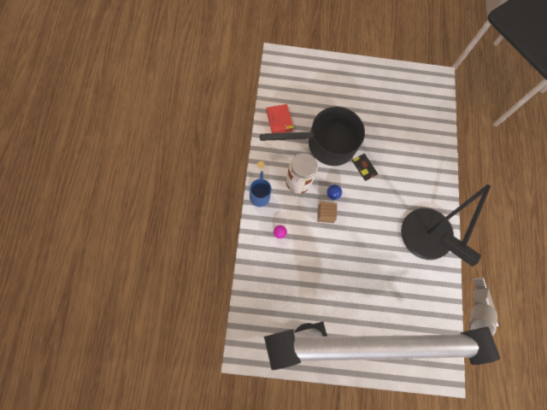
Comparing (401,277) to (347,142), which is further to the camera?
(347,142)

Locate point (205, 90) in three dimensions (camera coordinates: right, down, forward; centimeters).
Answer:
(-36.3, -60.9, 231.2)

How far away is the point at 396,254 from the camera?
4.439 ft

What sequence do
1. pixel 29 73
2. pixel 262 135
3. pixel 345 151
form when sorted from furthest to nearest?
pixel 29 73 > pixel 345 151 > pixel 262 135

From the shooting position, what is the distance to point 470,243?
2153 millimetres

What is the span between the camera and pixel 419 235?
1.359m

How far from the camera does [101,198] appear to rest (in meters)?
2.095

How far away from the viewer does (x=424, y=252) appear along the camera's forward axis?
52.88 inches

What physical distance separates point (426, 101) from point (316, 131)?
1.370ft

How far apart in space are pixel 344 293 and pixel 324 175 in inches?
15.07

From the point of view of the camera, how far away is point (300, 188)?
52.72 inches

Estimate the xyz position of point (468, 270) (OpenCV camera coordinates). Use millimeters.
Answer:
(952, 319, 2111)

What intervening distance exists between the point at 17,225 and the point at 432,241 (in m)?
1.824

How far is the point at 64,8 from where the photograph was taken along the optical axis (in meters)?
2.409

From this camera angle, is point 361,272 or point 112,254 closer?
point 361,272

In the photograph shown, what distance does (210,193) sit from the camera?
7.022ft

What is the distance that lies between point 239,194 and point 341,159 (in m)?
0.869
